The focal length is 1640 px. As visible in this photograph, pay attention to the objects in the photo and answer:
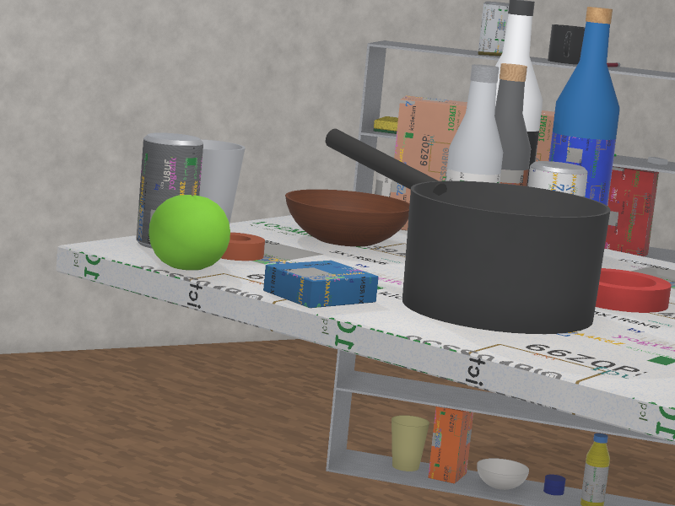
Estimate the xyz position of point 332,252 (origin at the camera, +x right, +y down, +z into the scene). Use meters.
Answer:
(-0.005, 0.000, 1.877)

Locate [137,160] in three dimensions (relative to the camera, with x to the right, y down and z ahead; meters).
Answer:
(-0.540, -0.249, 4.414)

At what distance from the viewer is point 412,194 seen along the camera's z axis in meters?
1.63

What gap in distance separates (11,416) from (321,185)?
1.29 metres

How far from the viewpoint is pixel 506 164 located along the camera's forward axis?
6.061 feet

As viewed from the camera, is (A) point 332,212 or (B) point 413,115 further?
(B) point 413,115

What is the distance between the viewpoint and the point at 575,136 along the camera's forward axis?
1.93 metres

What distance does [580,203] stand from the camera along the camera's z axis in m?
1.70

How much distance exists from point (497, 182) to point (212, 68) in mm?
2746

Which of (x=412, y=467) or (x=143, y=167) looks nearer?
(x=143, y=167)

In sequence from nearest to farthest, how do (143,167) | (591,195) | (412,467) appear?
1. (143,167)
2. (591,195)
3. (412,467)

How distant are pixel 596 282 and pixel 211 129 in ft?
9.76

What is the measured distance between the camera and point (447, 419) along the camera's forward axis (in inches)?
142.02

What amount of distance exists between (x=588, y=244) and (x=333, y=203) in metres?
0.50

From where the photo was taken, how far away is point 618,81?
17.055 feet

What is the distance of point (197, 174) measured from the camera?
5.897 ft

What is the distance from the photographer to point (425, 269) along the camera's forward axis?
1.60m
